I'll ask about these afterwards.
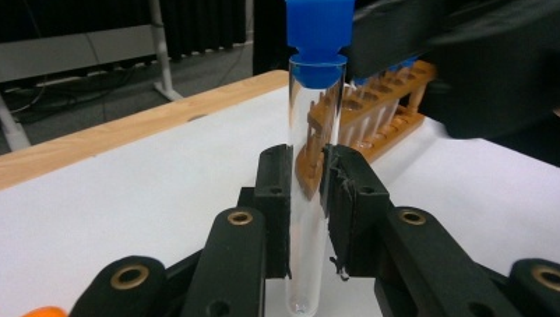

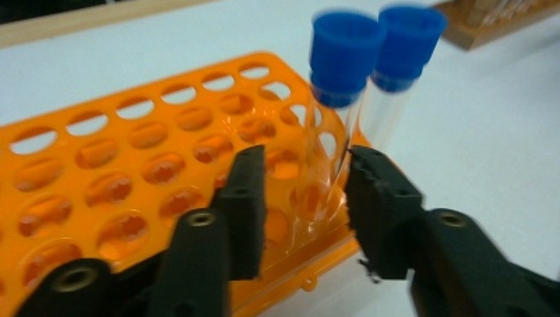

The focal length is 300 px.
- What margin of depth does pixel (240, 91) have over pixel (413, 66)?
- about 83 mm
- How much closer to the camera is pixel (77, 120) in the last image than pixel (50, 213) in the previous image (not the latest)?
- 118 mm
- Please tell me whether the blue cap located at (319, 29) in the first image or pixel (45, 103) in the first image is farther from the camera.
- pixel (45, 103) in the first image
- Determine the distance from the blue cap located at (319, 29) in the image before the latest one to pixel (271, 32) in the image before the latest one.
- about 1413 mm
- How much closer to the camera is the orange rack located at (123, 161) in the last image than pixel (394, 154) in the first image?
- 247 mm
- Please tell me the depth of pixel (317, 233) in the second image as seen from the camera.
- about 113 mm
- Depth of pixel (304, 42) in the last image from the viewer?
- about 291 mm
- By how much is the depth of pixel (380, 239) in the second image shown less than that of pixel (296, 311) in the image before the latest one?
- 27 mm
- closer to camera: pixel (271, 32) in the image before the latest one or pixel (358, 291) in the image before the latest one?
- pixel (358, 291) in the image before the latest one
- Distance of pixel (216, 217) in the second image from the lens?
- about 71 mm
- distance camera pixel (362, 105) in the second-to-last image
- about 285 mm
